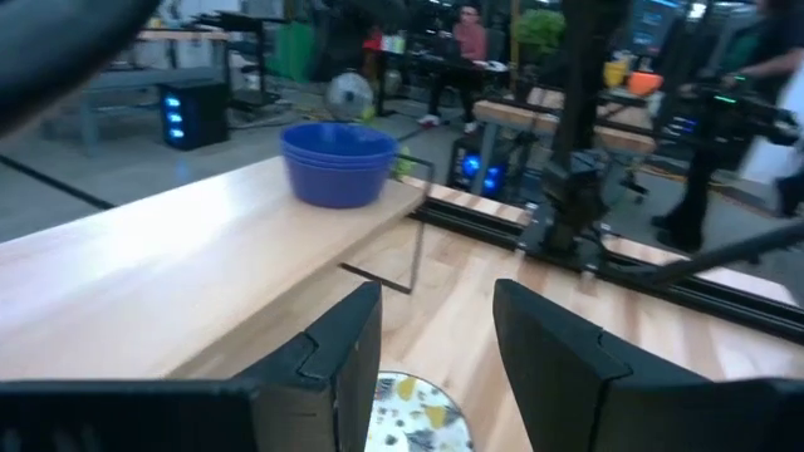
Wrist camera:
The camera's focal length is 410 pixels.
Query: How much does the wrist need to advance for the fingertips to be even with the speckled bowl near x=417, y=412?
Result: roughly 0.174 m
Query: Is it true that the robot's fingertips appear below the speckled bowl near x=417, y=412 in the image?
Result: no
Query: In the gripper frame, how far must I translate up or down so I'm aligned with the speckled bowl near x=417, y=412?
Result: 0.208 m down
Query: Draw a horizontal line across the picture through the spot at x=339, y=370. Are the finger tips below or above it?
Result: above
